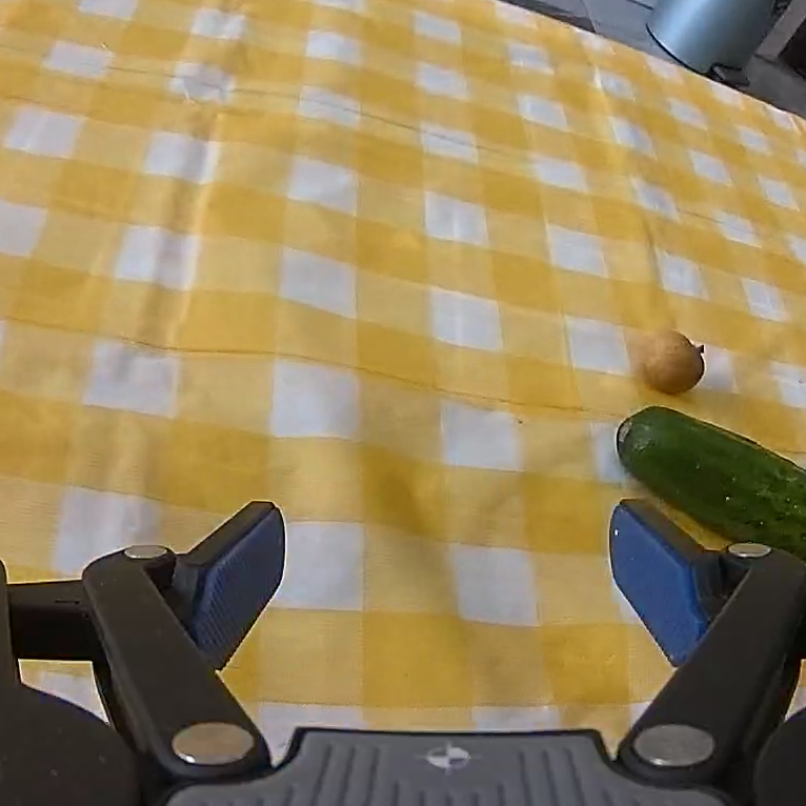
(1) If a waterline drawn on the image rose steadily from its bottom edge, which of the small brown round fruit @ (672, 361) or the green cucumber would it reach last? Answer in JSON.
Solution: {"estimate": "the small brown round fruit"}
(2) Which side of the small brown round fruit @ (672, 361) do I nudge, left or right, so it ends up farther from the middle of the image? Answer in JSON.
Solution: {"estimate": "left"}
(3) In which direction, left or right, would the small brown round fruit @ (672, 361) travel across the frame if it were taken away from the middle? Answer in JSON.
Solution: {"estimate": "right"}
(4) Which way should the camera pan to push the green cucumber further from the centre of the view, left or right? Answer in JSON.
Solution: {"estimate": "left"}
